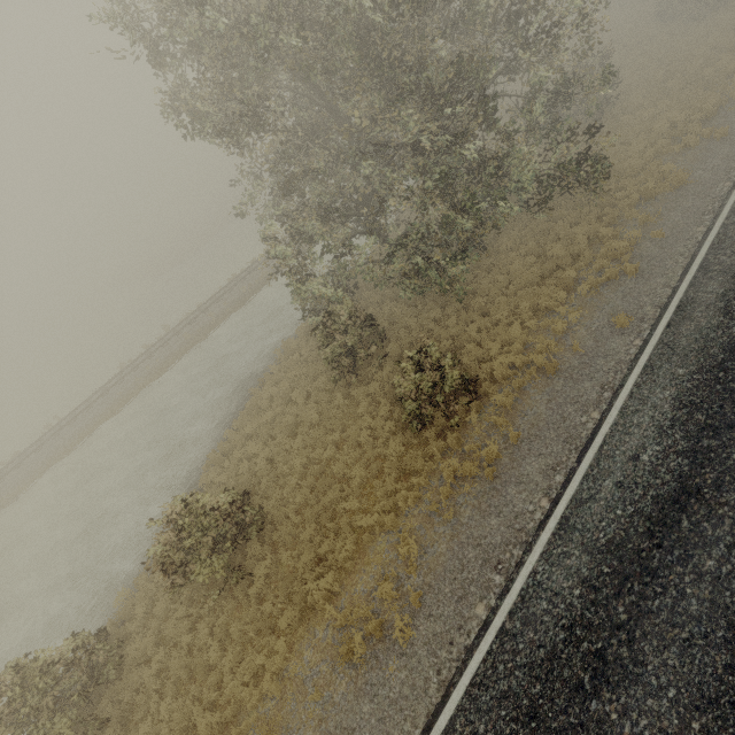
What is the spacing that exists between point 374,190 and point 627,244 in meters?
10.1

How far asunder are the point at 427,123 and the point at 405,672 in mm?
15246

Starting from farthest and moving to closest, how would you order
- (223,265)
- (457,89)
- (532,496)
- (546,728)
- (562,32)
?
(223,265) → (562,32) → (457,89) → (532,496) → (546,728)

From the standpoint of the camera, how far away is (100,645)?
1094cm

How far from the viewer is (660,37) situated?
2798cm

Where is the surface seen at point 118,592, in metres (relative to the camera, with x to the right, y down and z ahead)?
(-8.96, 8.09, 13.25)

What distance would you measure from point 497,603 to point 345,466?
6286 mm

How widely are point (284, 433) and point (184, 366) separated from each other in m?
15.7

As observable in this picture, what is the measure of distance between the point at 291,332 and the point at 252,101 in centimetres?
1345

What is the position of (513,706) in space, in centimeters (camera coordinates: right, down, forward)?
(274, 634, 687)

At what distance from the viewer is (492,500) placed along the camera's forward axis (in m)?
9.91

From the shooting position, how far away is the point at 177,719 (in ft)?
30.8

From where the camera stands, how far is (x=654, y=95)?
2111cm

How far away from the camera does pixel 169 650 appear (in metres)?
11.2

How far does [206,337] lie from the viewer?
29469mm

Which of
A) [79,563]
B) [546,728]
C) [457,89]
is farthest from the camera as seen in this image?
[79,563]

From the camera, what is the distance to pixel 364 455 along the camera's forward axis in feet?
43.0

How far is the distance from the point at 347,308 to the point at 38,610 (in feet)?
61.7

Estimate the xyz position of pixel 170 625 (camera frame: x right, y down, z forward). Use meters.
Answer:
(-6.10, 7.99, 11.39)

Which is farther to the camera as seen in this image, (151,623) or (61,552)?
(61,552)

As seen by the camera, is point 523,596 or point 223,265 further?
point 223,265

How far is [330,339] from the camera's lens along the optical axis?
1527 cm

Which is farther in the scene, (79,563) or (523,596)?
(79,563)
